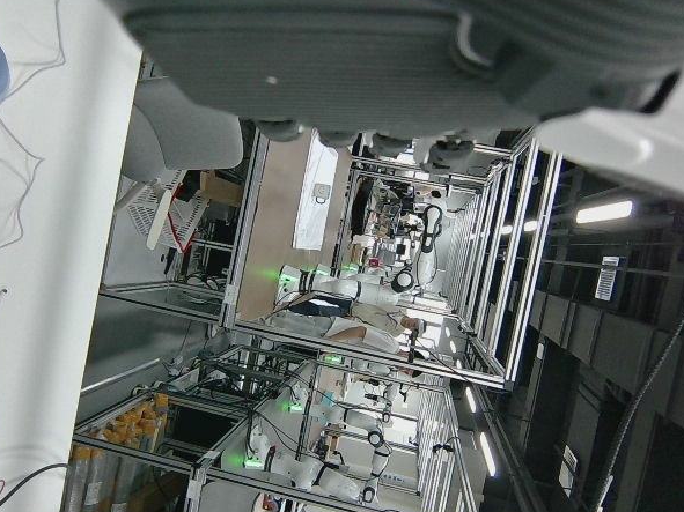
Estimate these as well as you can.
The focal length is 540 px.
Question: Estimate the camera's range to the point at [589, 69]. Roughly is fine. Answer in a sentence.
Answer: Its depth is about 88 mm.

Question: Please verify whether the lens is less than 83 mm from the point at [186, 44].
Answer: Nope

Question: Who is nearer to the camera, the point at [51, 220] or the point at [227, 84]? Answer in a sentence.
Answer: The nearer one is the point at [227, 84].

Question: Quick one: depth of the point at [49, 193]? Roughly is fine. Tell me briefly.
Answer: About 957 mm.

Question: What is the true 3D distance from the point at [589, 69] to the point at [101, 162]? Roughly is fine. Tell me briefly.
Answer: Roughly 1066 mm in a straight line.

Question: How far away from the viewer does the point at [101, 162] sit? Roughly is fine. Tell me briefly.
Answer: 1019 mm from the camera.

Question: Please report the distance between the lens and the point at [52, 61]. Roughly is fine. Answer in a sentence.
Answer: It's 923 mm away.

